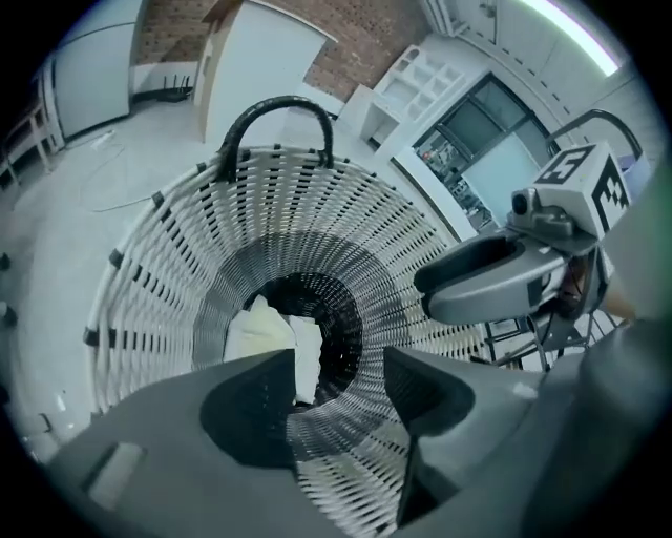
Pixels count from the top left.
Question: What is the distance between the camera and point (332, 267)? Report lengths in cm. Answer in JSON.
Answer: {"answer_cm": 39.8}

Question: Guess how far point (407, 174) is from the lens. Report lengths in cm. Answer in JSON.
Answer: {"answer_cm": 235.9}

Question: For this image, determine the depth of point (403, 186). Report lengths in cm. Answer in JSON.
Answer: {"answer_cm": 197.6}

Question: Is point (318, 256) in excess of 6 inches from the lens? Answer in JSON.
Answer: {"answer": true}

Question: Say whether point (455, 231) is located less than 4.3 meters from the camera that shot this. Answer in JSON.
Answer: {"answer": true}

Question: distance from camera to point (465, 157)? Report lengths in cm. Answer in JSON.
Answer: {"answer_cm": 188.0}

